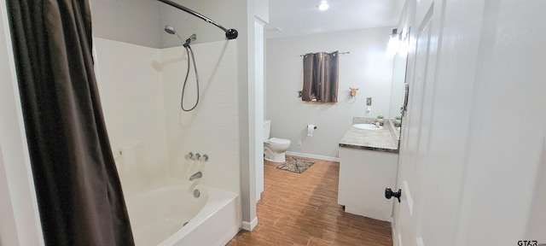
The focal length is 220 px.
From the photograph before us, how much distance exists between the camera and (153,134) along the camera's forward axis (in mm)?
2254

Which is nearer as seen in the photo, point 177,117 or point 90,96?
point 90,96

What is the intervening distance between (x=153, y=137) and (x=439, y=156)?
235cm

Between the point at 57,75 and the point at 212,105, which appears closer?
the point at 57,75

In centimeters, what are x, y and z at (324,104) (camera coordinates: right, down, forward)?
(96, -34, 415)

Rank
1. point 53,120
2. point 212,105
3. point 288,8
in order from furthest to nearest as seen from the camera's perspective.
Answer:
1. point 288,8
2. point 212,105
3. point 53,120

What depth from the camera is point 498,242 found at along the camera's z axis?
309 millimetres

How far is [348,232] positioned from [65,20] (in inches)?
95.7

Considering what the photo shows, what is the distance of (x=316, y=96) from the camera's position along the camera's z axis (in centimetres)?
414

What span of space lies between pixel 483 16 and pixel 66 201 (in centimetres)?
118

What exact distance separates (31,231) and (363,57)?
407 centimetres

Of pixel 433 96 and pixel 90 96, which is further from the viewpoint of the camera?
pixel 90 96

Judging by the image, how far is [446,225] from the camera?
0.49 m

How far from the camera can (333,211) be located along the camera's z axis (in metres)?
2.50

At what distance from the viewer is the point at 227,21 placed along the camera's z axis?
1.91m

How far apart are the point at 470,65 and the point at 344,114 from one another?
3.70 meters

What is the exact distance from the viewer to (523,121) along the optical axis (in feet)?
0.87

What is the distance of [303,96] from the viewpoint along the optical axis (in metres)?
4.24

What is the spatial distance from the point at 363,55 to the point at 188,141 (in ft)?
10.2

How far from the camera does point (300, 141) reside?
4461 millimetres

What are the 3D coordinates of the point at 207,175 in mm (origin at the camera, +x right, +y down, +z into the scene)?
(-649, 522, 2209)

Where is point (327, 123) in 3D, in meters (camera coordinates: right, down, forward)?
(1.02, 0.01, 4.18)

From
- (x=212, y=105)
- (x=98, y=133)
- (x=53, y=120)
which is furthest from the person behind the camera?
(x=212, y=105)
